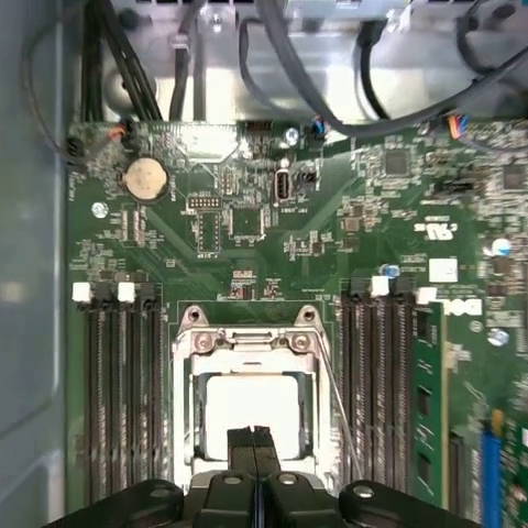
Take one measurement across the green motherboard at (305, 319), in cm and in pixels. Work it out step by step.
Physical size ~ 22.6 cm
Endpoints: (67, 314), (527, 325)
Apparent size = sqrt((527 - 67)**2 + (325 - 314)**2) = 460 px
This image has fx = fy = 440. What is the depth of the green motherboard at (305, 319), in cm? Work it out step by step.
Depth = focal length * physical size / apparent size = 440 * 22.6 / 460 = 21.6 cm
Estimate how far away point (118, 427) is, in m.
0.210
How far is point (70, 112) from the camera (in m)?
0.220
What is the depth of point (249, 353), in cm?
20.5
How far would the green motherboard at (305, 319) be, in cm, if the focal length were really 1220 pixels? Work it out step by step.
Depth = focal length * physical size / apparent size = 1220 * 22.6 / 460 = 59.9 cm
